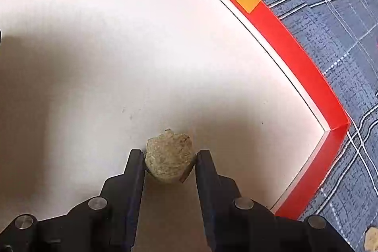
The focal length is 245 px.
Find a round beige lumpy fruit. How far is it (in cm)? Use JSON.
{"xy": [169, 160], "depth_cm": 10.8}
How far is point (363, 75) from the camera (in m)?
0.217
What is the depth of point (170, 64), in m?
0.160
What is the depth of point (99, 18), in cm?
16.0
